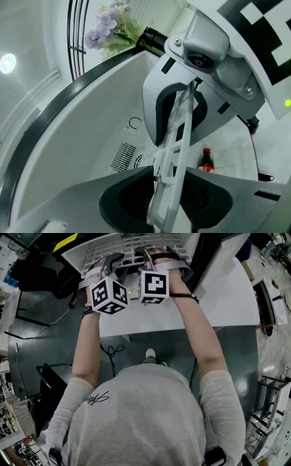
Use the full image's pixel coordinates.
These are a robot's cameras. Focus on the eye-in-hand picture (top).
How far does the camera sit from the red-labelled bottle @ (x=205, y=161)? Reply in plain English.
In camera coordinates, the red-labelled bottle @ (x=205, y=161) has a depth of 28.6cm.
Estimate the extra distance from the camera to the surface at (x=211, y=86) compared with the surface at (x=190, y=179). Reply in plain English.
The camera's distance to the surface at (x=211, y=86) is greater than its distance to the surface at (x=190, y=179) by 3.3cm.
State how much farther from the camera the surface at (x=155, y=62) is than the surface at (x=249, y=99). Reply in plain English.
Subtracting the depth of the surface at (x=249, y=99) from that of the surface at (x=155, y=62) gives 15.4cm.
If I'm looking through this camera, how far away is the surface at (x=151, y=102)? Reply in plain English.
The distance from the camera to the surface at (x=151, y=102) is 11.4cm.
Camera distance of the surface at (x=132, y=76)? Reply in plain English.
In camera coordinates, the surface at (x=132, y=76) has a depth of 20.4cm.
